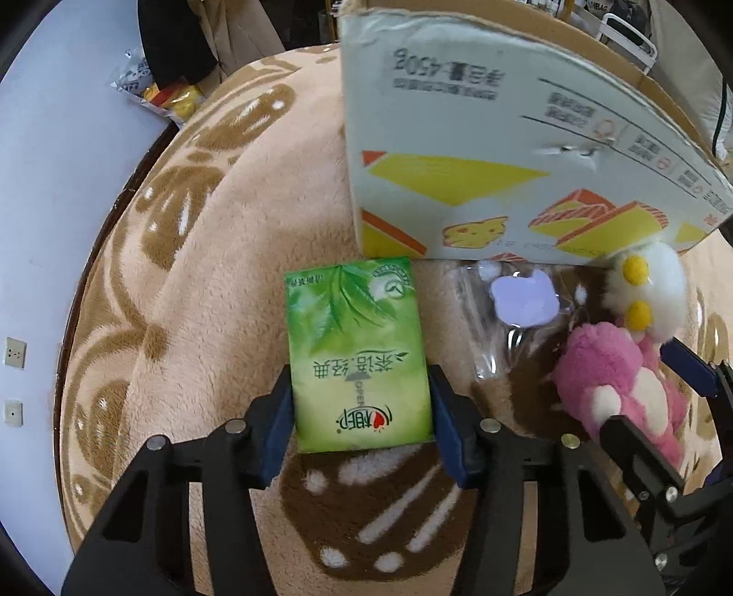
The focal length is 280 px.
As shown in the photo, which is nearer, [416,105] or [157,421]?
[416,105]

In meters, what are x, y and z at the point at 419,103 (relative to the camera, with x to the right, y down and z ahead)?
(0.014, -0.047, 0.055)

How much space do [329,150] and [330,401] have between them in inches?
6.00

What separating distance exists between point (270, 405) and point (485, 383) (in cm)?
9.9

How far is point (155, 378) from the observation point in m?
0.133

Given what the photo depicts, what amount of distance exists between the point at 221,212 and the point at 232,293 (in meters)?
0.057

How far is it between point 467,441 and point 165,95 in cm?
98.9

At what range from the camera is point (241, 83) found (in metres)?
0.240

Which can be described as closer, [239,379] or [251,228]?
[239,379]

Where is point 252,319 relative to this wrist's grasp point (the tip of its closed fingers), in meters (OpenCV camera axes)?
(-0.056, -0.024, 0.007)

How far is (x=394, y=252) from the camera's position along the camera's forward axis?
13.1 cm

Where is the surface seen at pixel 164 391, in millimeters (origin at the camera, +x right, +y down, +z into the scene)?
(-116, 55, 130)

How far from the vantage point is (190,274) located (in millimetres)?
150

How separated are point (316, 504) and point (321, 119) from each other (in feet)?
0.810

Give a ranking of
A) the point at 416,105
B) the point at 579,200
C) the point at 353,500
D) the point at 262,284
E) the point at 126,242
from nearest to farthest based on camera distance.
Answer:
the point at 416,105 < the point at 579,200 < the point at 353,500 < the point at 262,284 < the point at 126,242

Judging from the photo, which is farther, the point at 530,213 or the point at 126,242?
the point at 126,242

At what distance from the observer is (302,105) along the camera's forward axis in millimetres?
193

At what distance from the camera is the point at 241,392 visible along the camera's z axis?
12.7 centimetres

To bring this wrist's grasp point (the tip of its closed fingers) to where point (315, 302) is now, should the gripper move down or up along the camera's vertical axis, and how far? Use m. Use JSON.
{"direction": "up", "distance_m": 0.033}

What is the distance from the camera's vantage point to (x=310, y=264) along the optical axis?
14.4 cm

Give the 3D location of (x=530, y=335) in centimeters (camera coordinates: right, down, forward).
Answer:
(9.0, 2.0, 13.1)

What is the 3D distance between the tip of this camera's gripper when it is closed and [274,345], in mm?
44

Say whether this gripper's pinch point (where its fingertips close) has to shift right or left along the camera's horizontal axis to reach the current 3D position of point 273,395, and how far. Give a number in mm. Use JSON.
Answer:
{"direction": "left", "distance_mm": 31}

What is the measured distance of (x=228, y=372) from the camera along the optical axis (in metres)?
0.131

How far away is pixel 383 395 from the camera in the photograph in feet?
0.316

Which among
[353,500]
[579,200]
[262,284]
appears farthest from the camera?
[262,284]

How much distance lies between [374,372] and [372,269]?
0.040 metres
